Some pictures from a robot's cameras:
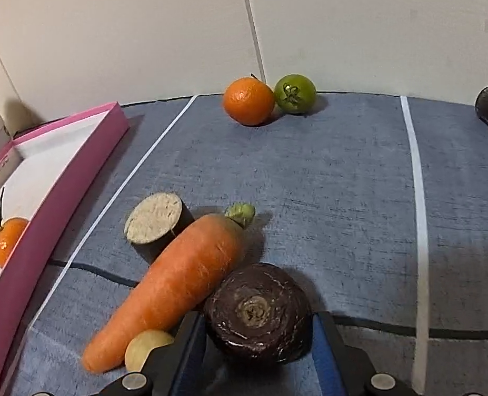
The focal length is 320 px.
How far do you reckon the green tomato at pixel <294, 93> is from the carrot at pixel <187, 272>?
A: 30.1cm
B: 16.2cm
B
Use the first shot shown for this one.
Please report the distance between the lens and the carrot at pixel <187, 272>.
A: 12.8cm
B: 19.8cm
A
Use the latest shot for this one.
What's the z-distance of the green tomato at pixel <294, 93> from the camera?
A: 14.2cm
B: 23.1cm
B
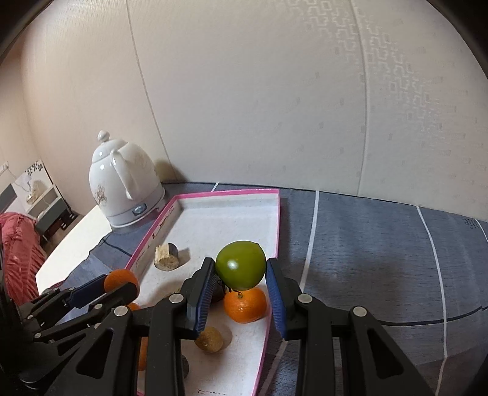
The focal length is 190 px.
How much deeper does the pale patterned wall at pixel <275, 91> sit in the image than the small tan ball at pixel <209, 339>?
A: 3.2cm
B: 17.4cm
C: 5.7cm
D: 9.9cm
D
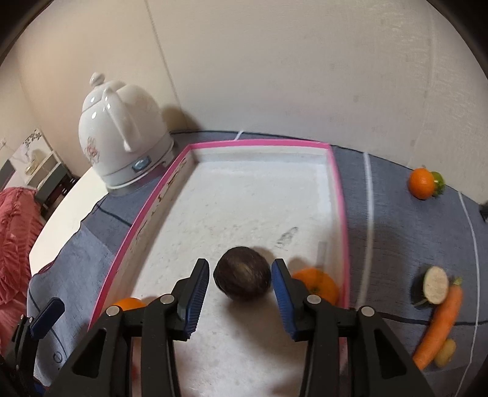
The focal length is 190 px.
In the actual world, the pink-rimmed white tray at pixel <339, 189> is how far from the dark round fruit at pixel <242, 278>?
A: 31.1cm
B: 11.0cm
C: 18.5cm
B
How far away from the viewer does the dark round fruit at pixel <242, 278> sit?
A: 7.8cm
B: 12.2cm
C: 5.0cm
B
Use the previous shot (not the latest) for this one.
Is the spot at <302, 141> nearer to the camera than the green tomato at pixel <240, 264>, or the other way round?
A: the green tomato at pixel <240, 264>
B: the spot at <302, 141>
A
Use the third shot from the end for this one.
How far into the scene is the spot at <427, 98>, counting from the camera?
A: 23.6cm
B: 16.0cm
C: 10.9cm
A
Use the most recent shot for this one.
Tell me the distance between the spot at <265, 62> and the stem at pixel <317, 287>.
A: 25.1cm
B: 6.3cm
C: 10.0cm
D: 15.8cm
A
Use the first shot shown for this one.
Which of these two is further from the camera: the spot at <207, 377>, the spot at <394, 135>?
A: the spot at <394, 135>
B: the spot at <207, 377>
A
